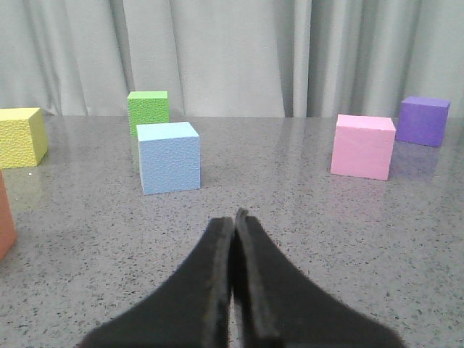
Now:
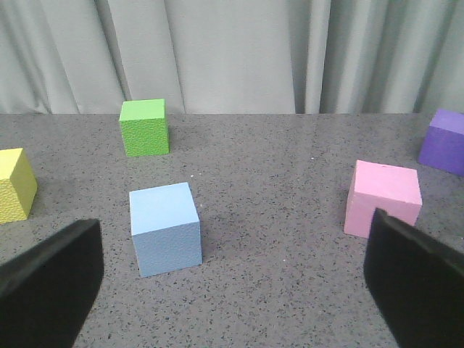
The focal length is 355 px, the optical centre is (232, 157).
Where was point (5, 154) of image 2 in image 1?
[23, 109]
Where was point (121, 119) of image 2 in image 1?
[129, 99]
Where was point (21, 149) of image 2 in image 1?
[38, 108]
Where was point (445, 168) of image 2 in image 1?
[420, 141]
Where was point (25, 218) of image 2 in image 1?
[35, 164]
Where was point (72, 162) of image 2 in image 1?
[80, 139]
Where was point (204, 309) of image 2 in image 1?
[202, 210]
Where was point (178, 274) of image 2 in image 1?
[178, 193]
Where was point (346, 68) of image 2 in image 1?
[327, 77]
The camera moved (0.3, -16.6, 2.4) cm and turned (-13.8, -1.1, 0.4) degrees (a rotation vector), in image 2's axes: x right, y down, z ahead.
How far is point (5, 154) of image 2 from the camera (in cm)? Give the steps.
In image 1: (23, 109)
Lens distortion: small
With the camera's turn undone = (23, 109) rotated by (13.8, 1.1, -0.4) degrees = (18, 20)
Disparity in y = 20 − 154 = -134 px
Pixels from centre = 20 − 157 = -137 px
Depth = (focal length × move down − pixels from centre × move ahead) ÷ disparity = (355 × (-16.6) − (-137) × 2.4) ÷ (-134) = (-5893 − (-328.8)) ÷ (-134) = -5564.2 ÷ (-134) = 41.5 cm
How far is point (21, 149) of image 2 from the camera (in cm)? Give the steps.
In image 1: (38, 108)
Lens distortion: small
With the camera's turn undone = (38, 108) rotated by (13.8, 1.1, -0.4) degrees = (34, 19)
Disparity in y = 19 − 149 = -130 px
Pixels from centre = 19 − 157 = -138 px
Depth = (focal length × move down − pixels from centre × move ahead) ÷ disparity = (355 × (-16.6) − (-138) × 2.4) ÷ (-130) = (-5893 − (-331.2)) ÷ (-130) = -5561.8 ÷ (-130) = 42.8 cm
